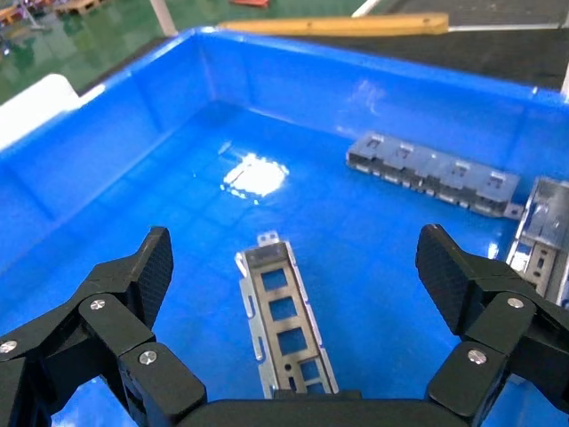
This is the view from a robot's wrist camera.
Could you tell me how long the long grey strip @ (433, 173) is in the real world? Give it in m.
That's around 0.119m.
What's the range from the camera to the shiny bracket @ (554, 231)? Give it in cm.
22.2cm or so.
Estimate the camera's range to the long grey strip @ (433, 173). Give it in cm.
Looks like 28.1cm.
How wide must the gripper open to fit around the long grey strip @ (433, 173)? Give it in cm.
Just about 3.5cm.
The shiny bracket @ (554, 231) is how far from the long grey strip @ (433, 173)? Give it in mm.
I get 85mm.
